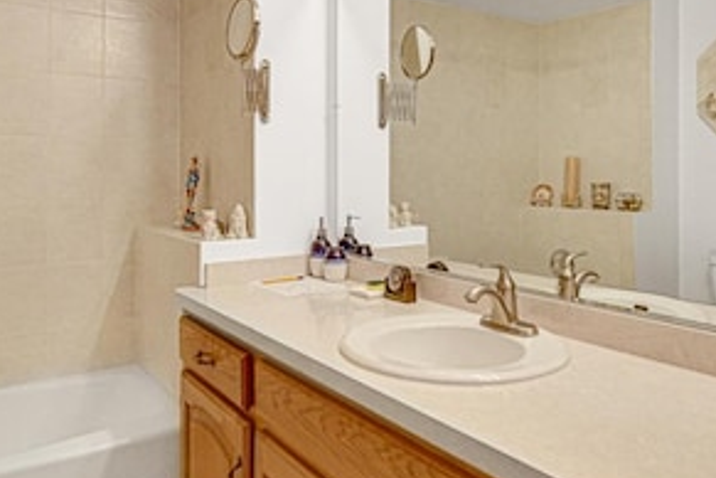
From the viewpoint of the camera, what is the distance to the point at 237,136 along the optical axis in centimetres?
218

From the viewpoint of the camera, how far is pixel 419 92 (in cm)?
179

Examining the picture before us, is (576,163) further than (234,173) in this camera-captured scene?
No

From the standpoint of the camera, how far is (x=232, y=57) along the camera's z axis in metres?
2.15

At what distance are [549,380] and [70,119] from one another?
6.90 ft

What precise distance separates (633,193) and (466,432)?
2.28ft

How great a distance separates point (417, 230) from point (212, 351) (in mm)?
654

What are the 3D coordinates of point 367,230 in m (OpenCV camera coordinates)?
(0.04, -0.04, 2.05)

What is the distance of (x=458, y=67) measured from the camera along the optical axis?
1.68m

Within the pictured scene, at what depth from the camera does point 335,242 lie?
2159 millimetres

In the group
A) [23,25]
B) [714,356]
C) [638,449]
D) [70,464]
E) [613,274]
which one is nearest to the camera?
[638,449]

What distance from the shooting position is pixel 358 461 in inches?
44.7

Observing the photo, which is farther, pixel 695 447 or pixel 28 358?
pixel 28 358

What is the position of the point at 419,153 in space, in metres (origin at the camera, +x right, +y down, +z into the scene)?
(0.18, -0.26, 1.81)

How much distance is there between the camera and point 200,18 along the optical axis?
243 centimetres

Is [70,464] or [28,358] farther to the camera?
[28,358]

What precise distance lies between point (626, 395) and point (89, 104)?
222 cm

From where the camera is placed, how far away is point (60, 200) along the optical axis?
2480 mm

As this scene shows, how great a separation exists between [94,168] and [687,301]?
2169 mm

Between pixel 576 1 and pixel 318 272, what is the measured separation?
1147mm

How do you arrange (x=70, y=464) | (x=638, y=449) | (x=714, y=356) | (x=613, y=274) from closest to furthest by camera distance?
(x=638, y=449) < (x=714, y=356) < (x=613, y=274) < (x=70, y=464)

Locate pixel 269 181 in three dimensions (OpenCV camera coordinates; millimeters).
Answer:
(-287, -203, 2089)

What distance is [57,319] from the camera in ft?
8.27
